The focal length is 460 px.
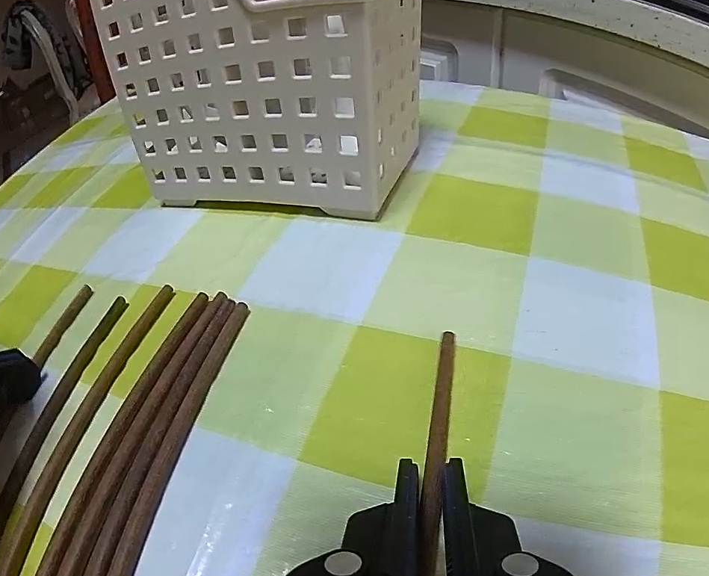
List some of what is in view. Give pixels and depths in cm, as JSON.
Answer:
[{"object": "kitchen counter", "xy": [648, 20], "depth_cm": 30.6}, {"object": "basket", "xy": [274, 93], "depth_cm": 18.4}, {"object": "separate chopstick", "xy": [444, 385], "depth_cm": 14.7}]

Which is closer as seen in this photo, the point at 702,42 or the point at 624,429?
the point at 624,429

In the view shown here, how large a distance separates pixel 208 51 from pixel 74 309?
0.443ft

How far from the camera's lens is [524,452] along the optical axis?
0.126 m

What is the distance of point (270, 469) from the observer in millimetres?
132

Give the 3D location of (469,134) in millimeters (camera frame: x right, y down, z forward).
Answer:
(71, -101, 282)

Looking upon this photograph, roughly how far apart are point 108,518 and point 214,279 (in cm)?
11.2

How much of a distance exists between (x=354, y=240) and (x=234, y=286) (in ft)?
0.188

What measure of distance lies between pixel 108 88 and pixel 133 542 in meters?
1.160

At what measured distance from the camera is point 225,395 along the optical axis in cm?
15.5

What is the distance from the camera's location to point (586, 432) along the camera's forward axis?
12.7 cm

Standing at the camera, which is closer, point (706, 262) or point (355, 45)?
point (355, 45)

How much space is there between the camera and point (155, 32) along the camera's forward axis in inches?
6.93

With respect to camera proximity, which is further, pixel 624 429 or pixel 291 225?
pixel 291 225

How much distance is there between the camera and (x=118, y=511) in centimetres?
12.3

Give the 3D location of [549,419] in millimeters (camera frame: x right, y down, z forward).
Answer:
(61, 41, 133)

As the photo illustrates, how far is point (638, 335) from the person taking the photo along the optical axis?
0.499 ft

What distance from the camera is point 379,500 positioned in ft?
0.399
